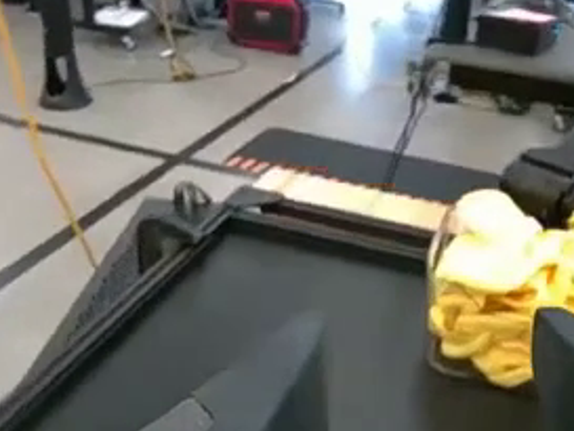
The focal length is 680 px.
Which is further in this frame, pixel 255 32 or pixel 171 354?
pixel 255 32

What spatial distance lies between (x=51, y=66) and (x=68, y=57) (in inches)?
3.45

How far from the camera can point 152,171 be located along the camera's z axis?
2879 mm

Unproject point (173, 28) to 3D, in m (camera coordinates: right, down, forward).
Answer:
(-0.739, -1.245, 4.691)

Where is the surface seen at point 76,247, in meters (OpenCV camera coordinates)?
(-0.688, 0.107, 2.354)

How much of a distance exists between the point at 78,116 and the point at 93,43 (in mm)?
1253

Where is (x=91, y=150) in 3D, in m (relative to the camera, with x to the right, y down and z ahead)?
(-0.825, -0.277, 3.044)

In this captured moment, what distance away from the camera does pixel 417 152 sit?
3014 mm

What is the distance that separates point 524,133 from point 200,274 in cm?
284.5

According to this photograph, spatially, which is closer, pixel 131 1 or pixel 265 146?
pixel 265 146

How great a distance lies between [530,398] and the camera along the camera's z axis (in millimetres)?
595

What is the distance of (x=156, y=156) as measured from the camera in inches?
118.36

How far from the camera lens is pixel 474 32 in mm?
1117

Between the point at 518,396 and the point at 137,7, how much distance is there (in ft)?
14.693

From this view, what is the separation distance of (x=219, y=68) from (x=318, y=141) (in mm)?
1167

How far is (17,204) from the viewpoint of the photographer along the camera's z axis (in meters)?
2.591

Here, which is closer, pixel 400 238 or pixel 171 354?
pixel 171 354

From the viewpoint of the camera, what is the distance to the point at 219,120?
11.058ft

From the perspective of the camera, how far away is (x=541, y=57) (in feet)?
3.481

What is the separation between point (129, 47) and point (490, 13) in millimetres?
3607

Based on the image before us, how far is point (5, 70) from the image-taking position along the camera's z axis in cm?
388.7

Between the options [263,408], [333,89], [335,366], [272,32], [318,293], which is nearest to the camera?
[263,408]

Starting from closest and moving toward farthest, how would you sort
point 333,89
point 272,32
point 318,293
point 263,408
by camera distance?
point 263,408
point 318,293
point 333,89
point 272,32
